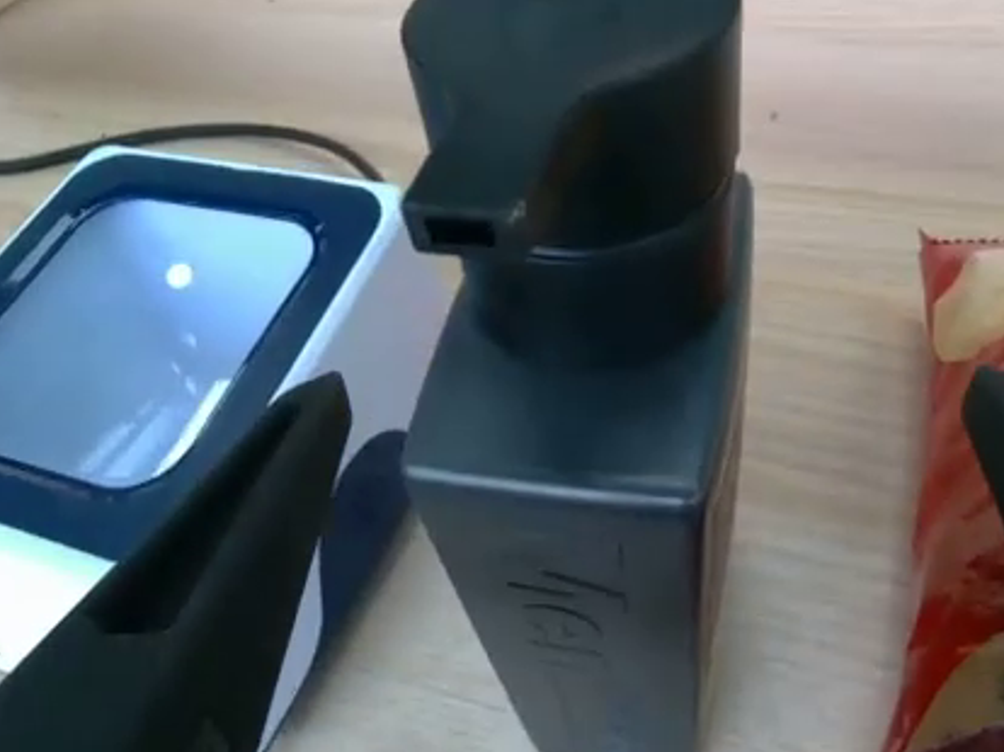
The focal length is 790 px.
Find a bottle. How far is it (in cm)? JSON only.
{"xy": [583, 190], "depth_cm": 6.9}
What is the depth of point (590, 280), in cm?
7.7
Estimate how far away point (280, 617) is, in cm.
9.1
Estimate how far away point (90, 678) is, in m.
0.068
